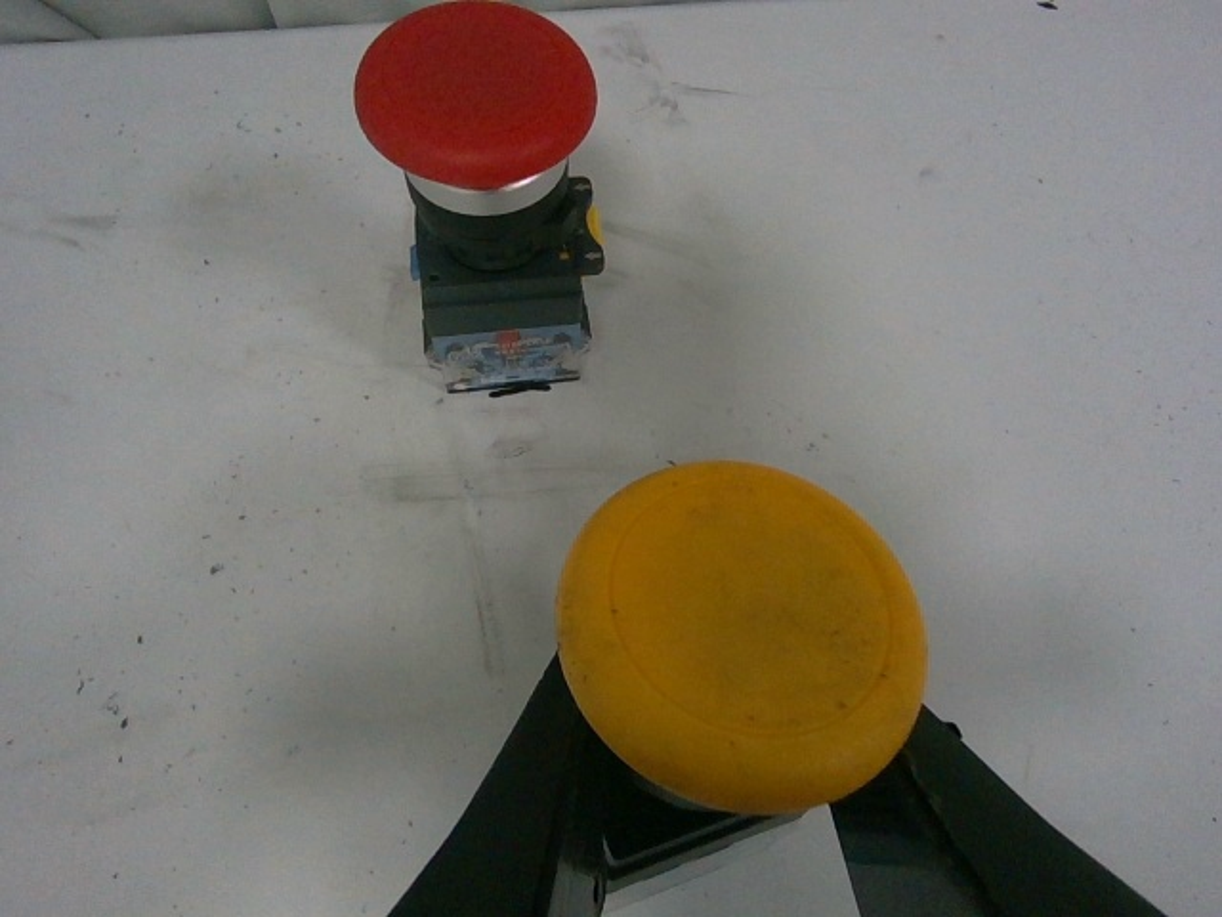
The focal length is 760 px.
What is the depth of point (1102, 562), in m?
0.18
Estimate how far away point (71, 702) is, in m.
0.15
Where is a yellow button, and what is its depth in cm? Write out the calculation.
Position in the image: (739, 629)
Edges: (560, 638), (923, 638)
Size in the image = 923 − 560 = 363 px
Physical size ≈ 3.6 cm
Depth = focal length × physical size ÷ size in the image = 760 × 3.6 ÷ 363 = 7.5 cm
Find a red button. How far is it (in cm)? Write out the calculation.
Position in the image: (478, 96)
Edges: (356, 94), (594, 94)
Size in the image = 594 − 356 = 238 px
Physical size ≈ 3.8 cm
Depth = focal length × physical size ÷ size in the image = 760 × 3.8 ÷ 238 = 12.1 cm
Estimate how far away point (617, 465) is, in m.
0.18
